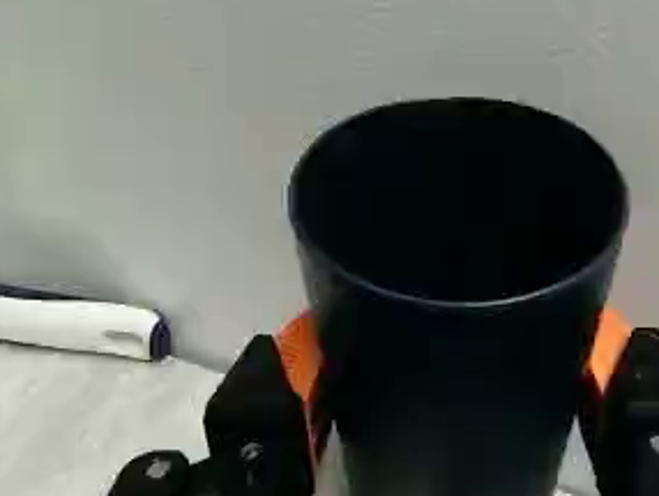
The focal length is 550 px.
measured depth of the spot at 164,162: 25 centimetres.
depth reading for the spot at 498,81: 17 centimetres.
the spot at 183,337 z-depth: 30 centimetres.
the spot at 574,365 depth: 12 centimetres.
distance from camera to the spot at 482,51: 16 centimetres.
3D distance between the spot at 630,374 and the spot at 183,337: 23 centimetres.
